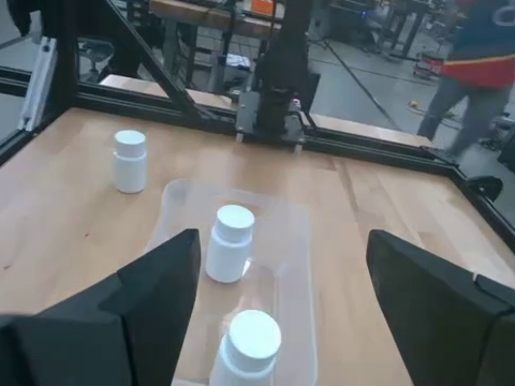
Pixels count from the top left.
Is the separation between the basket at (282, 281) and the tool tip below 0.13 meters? no
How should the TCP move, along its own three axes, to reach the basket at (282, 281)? right: 0.018 meters, down: 0.160 meters, forward: 0.212 meters
